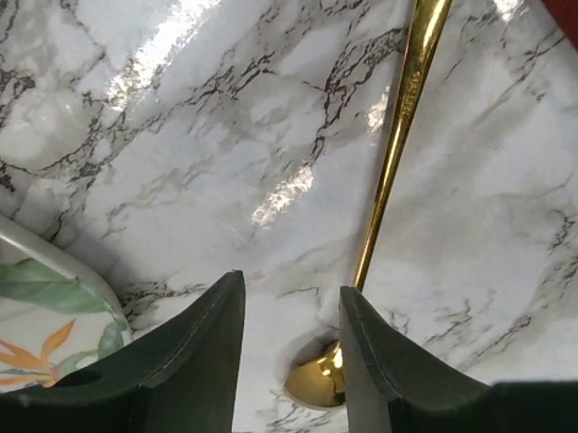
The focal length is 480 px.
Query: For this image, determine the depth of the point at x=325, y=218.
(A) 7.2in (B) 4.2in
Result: A
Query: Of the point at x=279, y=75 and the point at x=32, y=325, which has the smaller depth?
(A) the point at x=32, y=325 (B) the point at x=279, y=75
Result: B
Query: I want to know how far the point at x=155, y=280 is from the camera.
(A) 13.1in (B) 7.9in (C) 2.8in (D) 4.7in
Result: B
